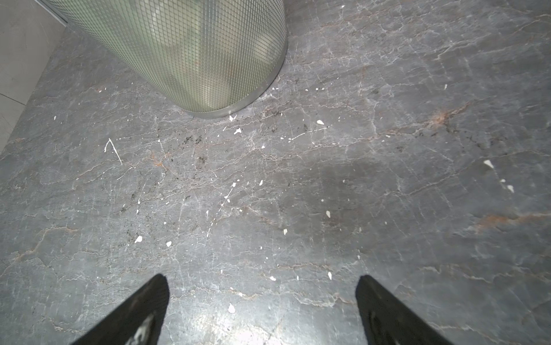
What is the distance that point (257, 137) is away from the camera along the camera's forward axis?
0.854 ft

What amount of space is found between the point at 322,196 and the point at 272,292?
109 millimetres

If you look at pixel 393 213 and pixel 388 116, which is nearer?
pixel 393 213

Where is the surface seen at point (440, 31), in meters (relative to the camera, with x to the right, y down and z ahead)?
(0.209, -0.155, 0.228)

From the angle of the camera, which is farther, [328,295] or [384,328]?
[328,295]

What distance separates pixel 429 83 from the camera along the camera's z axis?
0.707 ft

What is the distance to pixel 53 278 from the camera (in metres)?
0.296

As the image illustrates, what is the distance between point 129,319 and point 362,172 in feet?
0.709

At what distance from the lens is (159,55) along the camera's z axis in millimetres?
182

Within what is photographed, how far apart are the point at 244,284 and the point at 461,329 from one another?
19.0cm

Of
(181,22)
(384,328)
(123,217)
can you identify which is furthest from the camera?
(123,217)

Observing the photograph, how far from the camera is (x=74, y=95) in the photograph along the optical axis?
16.77 inches

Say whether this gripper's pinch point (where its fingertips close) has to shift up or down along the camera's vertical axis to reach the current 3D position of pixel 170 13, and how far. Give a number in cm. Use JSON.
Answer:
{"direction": "up", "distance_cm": 16.5}

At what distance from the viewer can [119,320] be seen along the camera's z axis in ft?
0.214

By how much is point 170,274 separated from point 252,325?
117 millimetres

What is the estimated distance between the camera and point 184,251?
0.804 ft

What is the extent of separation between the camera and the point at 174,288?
0.772ft

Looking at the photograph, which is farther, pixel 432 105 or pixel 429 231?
pixel 432 105

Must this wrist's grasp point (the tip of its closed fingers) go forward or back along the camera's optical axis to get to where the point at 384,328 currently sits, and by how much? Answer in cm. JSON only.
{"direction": "back", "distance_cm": 1.9}

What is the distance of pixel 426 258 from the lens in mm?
174

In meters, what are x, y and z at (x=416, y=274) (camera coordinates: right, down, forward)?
(0.138, 0.086, 0.173)

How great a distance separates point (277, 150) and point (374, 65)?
156 mm

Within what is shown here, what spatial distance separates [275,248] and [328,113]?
0.164m

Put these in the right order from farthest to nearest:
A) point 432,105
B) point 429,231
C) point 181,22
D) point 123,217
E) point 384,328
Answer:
point 123,217 → point 432,105 → point 429,231 → point 181,22 → point 384,328

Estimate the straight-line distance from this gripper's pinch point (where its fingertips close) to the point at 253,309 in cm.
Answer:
13.9

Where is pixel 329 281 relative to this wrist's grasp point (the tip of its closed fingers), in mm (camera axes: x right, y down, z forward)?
(66, 51, 97)

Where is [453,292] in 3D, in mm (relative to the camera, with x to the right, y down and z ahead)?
(161, 95, 163)
